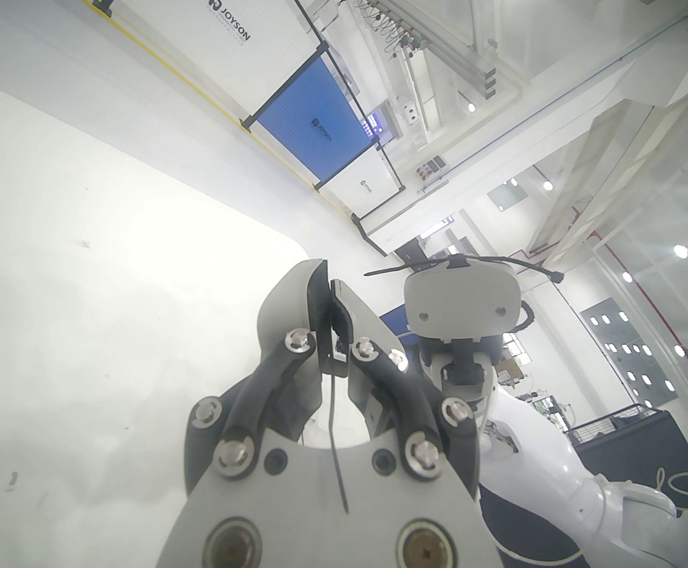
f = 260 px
Checking: how far is the point at (129, 148) from my camera right now, in metres? Answer in a sentence.
That's 1.31 m.

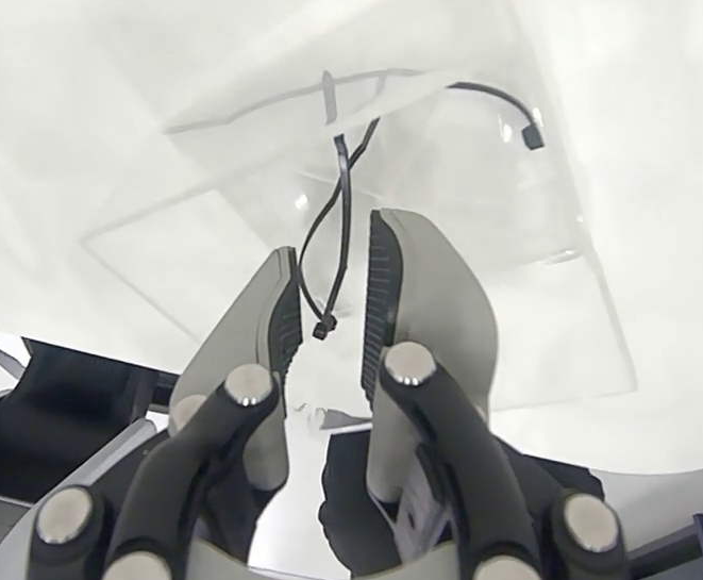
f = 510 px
Checking: how far is the point at (667, 39) from my camera right now, in metres? Answer in a sentence.
That's 0.10 m.

